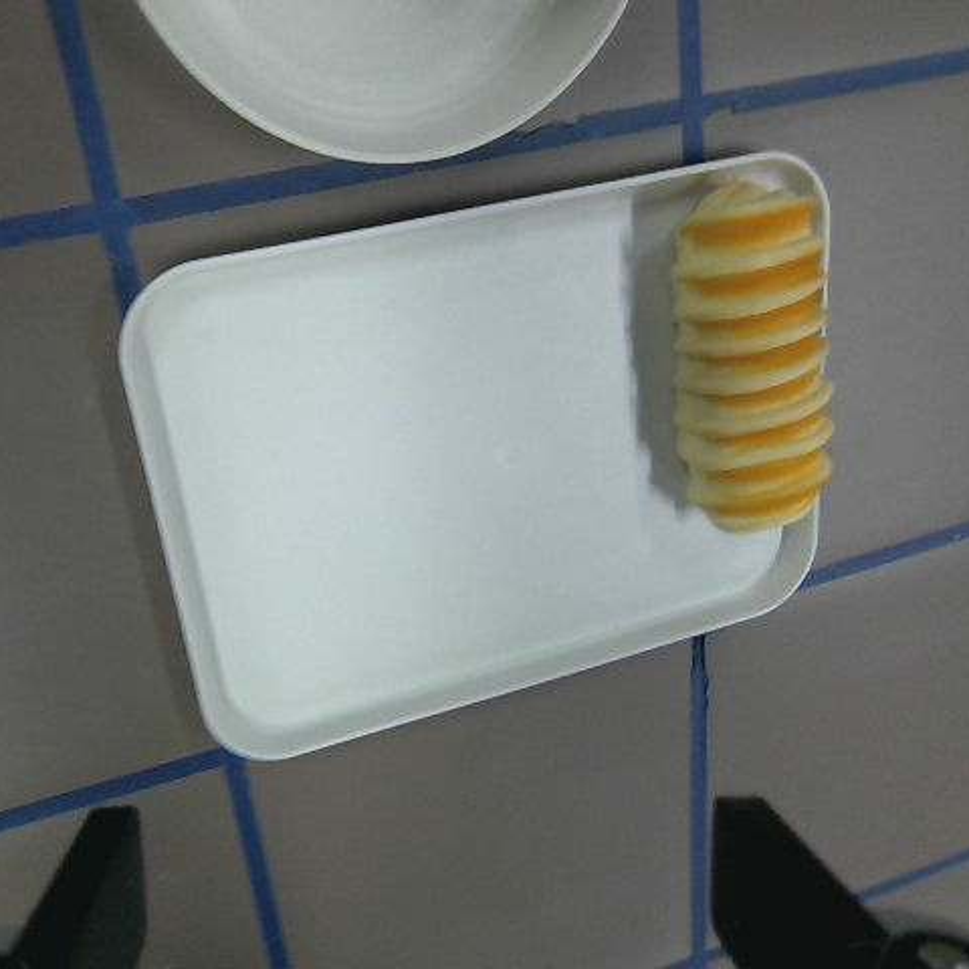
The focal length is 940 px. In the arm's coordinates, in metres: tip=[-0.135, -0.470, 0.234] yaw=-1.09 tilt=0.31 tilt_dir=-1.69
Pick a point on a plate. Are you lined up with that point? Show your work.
Plate: pixel (408, 433)
Going straight down, the gripper lands at: (227, 469)
Error right in the picture ≈ 0.078 m
Error up in the picture ≈ 0.008 m
Picture right, in the arm's axes = (cos(yaw), sin(yaw)) = (cos(-1.09), sin(-1.09)) = (0.462, -0.887)
Picture up, in the arm's axes = (-sin(yaw), cos(yaw)) = (0.887, 0.462)
Move = error right * picture right + error up * picture up = 0.078 * (0.462, -0.887) + 0.008 * (0.887, 0.462) = (0.043, -0.065) m
New position = tip + move = (-0.135, -0.470) + (0.043, -0.065) = (-0.092, -0.535) m
Distance to move = sqrt(0.043^2 + (-0.065)^2) = 0.078 m
Lined up (within 0.02 m)? 0.078 >= 0.02, so no
